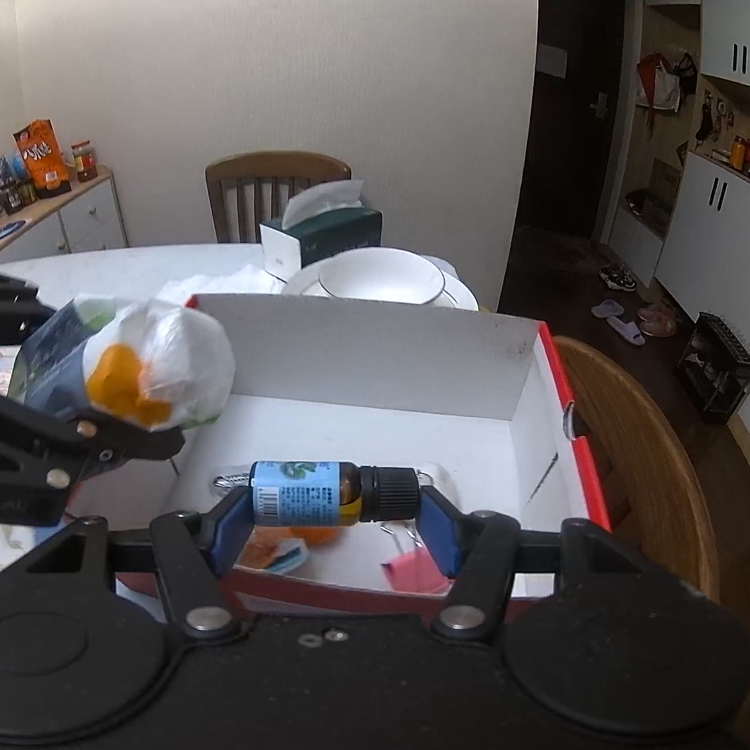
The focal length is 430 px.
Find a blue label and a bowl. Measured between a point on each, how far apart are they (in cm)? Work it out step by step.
Blue label: pixel (293, 493), depth ≈ 13.2 cm
Bowl: pixel (386, 274), depth ≈ 41.2 cm
Offset across the image ≈ 16.2 cm
Depth offset = 41.2 - 13.2 = 28.0 cm
Total distance = √(offset across the image² + depth offset²) = √(16.2² + 28.0²) = 32.3 cm
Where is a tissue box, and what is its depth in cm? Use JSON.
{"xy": [332, 232], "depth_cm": 51.2}
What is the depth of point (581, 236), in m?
2.56
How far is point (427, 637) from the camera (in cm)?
5.2
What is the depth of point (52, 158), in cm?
91.6
